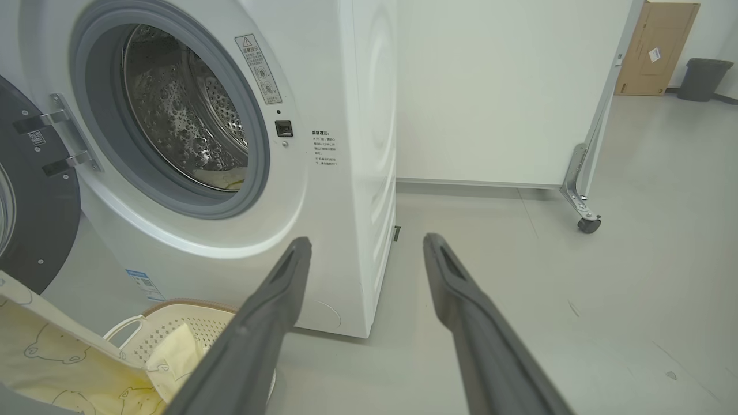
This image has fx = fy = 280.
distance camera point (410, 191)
111.9 centimeters
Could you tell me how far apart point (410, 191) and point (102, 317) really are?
98.7 centimeters
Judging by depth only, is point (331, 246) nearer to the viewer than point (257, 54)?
No
